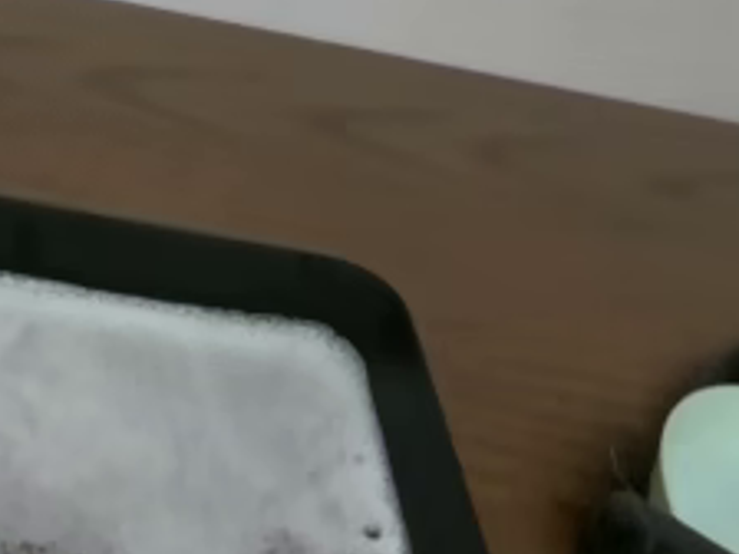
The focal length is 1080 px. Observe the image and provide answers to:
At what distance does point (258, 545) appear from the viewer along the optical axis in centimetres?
30.3

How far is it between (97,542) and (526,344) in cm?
21.7

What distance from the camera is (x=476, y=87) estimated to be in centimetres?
64.1

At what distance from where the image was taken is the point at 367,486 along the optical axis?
33.9 centimetres

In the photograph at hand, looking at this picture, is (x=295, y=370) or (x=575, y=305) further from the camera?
(x=575, y=305)

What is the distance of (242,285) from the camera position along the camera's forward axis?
35.4cm

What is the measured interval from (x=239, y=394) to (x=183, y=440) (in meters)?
0.03

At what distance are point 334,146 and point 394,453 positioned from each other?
0.691 ft

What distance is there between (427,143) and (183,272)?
238mm

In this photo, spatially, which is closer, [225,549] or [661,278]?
[225,549]

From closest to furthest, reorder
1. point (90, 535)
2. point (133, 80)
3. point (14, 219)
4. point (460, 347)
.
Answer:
point (90, 535) → point (14, 219) → point (460, 347) → point (133, 80)

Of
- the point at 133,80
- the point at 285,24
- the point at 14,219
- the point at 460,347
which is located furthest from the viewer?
the point at 285,24

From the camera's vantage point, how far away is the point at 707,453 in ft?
1.25

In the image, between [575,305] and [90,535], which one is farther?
[575,305]

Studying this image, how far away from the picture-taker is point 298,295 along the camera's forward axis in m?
0.36

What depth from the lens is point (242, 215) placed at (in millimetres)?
447

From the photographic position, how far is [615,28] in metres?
0.67

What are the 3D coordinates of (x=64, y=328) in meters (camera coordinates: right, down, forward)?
(-0.097, 0.017, 0.333)

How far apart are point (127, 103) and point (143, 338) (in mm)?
180

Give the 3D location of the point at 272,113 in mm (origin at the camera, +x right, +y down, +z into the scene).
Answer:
(-48, -81, 529)

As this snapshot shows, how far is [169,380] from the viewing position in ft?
1.10

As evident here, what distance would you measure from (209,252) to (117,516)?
9.6 centimetres

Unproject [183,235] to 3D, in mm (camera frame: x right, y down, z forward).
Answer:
(-61, -13, 347)
